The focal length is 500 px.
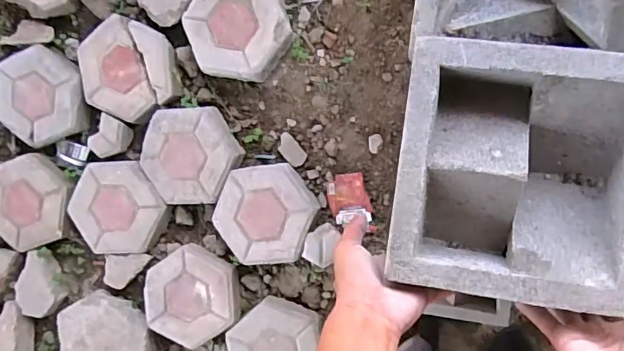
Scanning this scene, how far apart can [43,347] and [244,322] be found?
509mm

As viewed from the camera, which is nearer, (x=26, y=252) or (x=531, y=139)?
(x=531, y=139)

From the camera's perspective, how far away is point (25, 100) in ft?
3.761

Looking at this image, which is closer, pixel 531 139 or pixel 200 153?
pixel 531 139

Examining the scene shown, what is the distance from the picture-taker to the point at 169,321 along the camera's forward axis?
1.085 meters

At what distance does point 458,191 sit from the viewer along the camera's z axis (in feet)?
1.363

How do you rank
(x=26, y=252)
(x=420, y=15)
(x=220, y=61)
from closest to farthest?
1. (x=420, y=15)
2. (x=220, y=61)
3. (x=26, y=252)

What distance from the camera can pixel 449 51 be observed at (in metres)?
0.397

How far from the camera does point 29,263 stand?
1151mm

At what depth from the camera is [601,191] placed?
0.430m

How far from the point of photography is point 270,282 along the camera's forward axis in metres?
1.077

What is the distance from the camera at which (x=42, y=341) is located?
1.195 meters

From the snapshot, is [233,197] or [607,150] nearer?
[607,150]

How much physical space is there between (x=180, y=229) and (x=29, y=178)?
1.126ft

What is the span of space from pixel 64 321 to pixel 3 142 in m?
0.451

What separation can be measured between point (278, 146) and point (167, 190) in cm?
25.3

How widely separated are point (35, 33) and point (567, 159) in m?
1.172

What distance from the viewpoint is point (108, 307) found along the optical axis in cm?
111.0

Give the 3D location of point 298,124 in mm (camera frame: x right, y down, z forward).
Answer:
(-26, -106, 1051)

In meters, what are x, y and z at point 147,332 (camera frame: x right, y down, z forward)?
(-0.369, 0.353, 1.135)

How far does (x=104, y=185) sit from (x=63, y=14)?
0.391 metres

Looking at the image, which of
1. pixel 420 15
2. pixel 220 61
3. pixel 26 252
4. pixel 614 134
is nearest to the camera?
pixel 614 134

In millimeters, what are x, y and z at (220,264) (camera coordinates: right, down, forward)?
(-192, 188, 1063)
